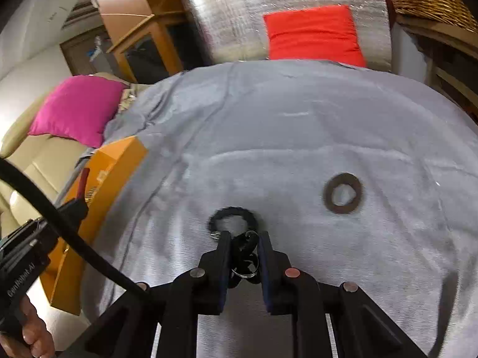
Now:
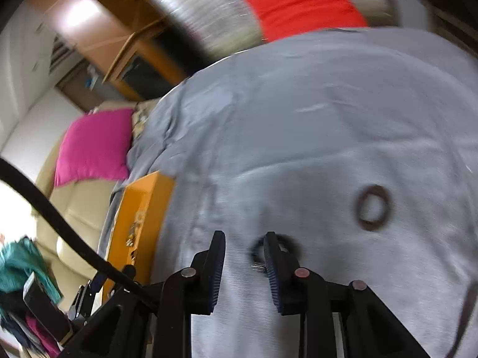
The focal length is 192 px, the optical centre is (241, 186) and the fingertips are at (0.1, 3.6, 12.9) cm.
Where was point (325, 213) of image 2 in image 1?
[294, 195]
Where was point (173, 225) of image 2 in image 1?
[134, 191]
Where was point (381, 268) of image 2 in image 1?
[350, 251]
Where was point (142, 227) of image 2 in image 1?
[100, 186]
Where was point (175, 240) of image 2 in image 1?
[132, 205]
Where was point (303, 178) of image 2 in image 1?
[277, 165]
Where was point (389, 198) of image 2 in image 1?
[360, 189]
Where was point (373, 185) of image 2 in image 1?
[346, 174]
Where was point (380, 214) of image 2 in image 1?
[350, 201]
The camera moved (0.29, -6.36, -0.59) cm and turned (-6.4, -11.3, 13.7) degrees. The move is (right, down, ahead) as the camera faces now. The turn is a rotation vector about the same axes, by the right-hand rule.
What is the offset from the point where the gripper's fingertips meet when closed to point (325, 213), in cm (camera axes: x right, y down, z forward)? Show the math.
Same point in image 1: (294, 195)
Lens distortion: small
Without the rotation = (294, 195) rotated by (6.4, 11.3, -13.7) degrees = (336, 155)
Parallax in y = 155 - 213 = -58 px
Pixels from centre = 155 - 186 = -31 px
Depth = (focal length * move down - pixels from centre * move ahead) / parallax = (192 * (-6.36) - (-31) * (-0.59)) / (-58) = (-1221.12 - 18.29) / (-58) = -1239.41 / (-58) = 21.4 cm
Right of the camera ≈ 10.0 cm
Down from the camera ≈ 3.3 cm
Offset = (right, down, depth) - fingertips = (10.0, 3.3, 21.4) - (0.1, 3.6, 12.9) = (9.9, -0.3, 8.5) cm
Would the fingertips close on that exact spot? no
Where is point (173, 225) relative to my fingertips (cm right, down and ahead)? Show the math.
Same point in image 1: (134, 191)
Lens distortion: large, but it mostly cancels out here
Without the rotation = (134, 191) rotated by (6.4, 11.3, -13.7) degrees = (181, 189)
Parallax in y = 189 - 225 = -36 px
Pixels from centre = 189 - 186 = 3 px
Depth = (focal length * move down - pixels from centre * move ahead) / parallax = (192 * (-6.36) - 3 * (-0.59)) / (-36) = (-1221.12 - (-1.77)) / (-36) = -1219.35 / (-36) = 33.9 cm
Right of the camera ≈ -12.8 cm
Down from the camera ≈ 7.3 cm
Offset = (right, down, depth) - fingertips = (-12.8, 7.3, 33.9) - (0.1, 3.6, 12.9) = (-12.9, 3.7, 21.0) cm
Would the fingertips close on that exact spot? no
